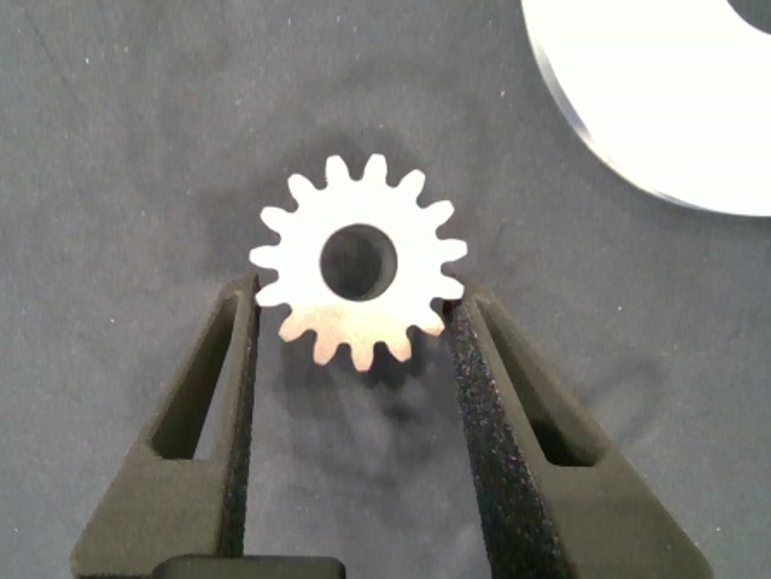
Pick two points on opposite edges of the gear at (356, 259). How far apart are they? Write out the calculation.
Physical size ≈ 4.2 cm
Edge pixels: (291, 190), (425, 333)
Apparent size = √((425 − 291)² + (333 − 190)²) = 196 px
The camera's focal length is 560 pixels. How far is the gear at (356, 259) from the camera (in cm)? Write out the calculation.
Depth = focal length × physical size ÷ apparent size = 560 × 4.2 ÷ 196 = 12.0 cm
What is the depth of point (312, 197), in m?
0.12
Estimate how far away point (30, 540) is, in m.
0.17
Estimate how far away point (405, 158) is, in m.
0.15
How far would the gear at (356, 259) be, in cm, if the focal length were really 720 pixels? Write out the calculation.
Depth = focal length × physical size ÷ apparent size = 720 × 4.2 ÷ 196 = 15.4 cm
